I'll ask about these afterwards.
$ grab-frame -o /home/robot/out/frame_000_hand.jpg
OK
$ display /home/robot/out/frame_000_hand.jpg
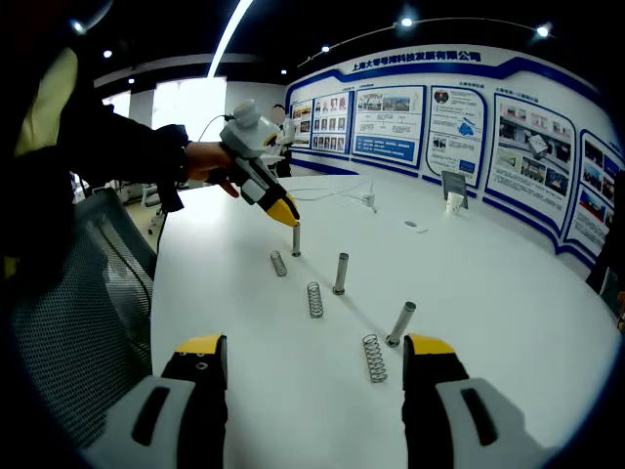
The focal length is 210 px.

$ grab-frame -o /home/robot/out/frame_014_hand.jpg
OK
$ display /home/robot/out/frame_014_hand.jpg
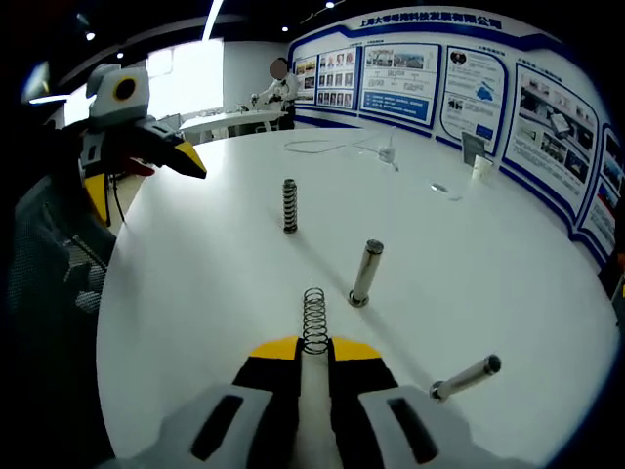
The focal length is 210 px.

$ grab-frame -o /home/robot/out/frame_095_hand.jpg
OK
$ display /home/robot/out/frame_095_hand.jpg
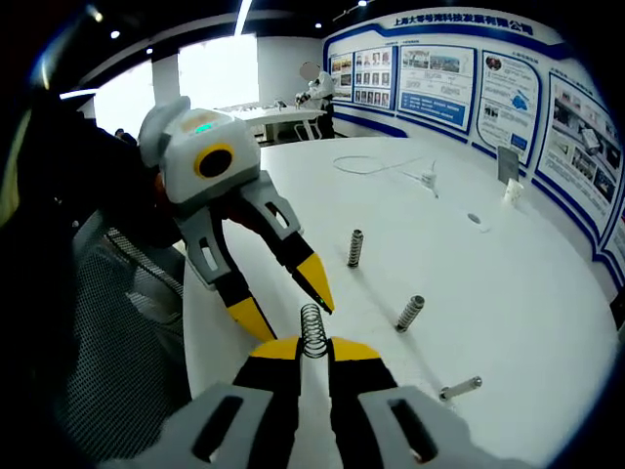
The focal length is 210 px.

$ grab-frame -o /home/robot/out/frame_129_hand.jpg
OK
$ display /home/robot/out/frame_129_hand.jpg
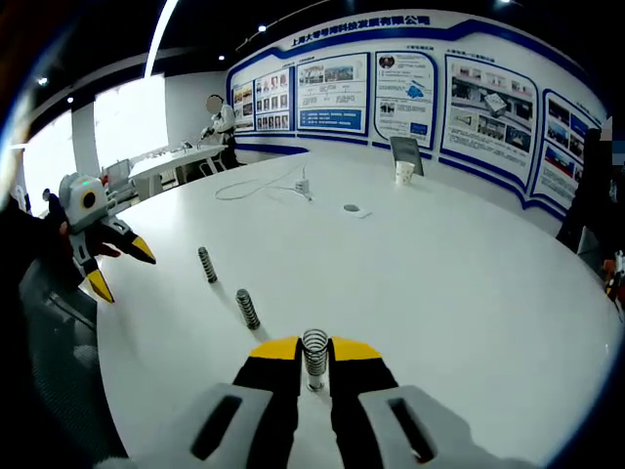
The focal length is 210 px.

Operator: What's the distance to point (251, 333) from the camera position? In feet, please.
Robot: About 0.7 feet.
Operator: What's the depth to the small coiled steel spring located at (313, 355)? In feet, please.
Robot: 0.4 feet or so.
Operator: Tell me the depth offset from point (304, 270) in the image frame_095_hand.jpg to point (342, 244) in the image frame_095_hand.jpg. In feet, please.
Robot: 0.5 feet, approximately.
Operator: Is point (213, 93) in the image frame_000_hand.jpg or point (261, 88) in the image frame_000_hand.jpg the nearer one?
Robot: Point (213, 93) in the image frame_000_hand.jpg, I think.
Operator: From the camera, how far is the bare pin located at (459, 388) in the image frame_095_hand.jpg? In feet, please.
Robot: 0.4 feet.
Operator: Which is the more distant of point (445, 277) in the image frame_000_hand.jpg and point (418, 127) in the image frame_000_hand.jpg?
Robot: Point (418, 127) in the image frame_000_hand.jpg is farther.
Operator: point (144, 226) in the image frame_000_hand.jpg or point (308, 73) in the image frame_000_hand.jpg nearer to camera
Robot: That would be point (144, 226) in the image frame_000_hand.jpg.
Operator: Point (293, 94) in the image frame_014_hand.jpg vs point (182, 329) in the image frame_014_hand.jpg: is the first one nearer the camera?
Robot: no
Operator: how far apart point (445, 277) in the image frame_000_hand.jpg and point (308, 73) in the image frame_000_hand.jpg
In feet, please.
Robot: About 15.1 feet apart.
